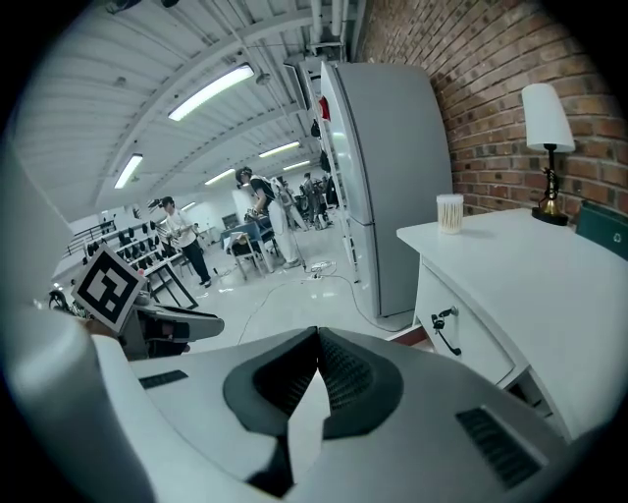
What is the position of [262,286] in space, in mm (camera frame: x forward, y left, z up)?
(1989, 731, -477)

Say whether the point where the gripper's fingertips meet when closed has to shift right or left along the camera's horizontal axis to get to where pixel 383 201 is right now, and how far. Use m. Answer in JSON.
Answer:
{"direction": "right", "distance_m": 0.358}

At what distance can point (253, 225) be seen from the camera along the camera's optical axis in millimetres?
1988

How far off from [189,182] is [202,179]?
0.471 meters

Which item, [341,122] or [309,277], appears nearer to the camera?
[341,122]

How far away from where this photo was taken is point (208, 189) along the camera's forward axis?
13.051 feet

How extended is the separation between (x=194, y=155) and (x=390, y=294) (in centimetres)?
501.1

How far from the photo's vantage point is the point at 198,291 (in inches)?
93.95

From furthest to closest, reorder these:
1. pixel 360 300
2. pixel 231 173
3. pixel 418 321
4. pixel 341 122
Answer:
pixel 231 173 → pixel 360 300 → pixel 341 122 → pixel 418 321

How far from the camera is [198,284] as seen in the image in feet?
8.824

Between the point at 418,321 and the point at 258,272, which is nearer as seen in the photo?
the point at 418,321

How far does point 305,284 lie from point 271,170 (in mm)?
4143

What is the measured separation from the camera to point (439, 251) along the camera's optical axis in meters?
0.239

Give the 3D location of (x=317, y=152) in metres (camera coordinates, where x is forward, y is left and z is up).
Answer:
(4.032, -0.082, 3.028)

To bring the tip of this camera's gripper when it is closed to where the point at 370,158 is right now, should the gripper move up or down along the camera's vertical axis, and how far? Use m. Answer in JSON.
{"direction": "up", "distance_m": 0.507}

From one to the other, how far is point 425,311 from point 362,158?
0.693 meters

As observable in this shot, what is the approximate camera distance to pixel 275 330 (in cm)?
118.5

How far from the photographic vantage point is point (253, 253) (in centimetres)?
208.1

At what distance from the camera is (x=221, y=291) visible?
84.99 inches

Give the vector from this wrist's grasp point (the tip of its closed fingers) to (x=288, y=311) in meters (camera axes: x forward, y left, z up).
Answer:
(1.278, 0.245, -0.530)

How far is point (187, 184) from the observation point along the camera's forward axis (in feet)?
12.177

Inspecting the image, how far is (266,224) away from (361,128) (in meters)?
2.129

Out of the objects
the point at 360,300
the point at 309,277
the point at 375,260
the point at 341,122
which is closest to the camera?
the point at 341,122

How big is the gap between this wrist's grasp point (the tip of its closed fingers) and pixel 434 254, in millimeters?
267

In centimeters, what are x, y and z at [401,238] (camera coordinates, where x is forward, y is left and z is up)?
(34.9, -22.3, 3.6)

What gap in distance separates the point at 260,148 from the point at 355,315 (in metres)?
5.081

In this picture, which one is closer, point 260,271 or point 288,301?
point 288,301
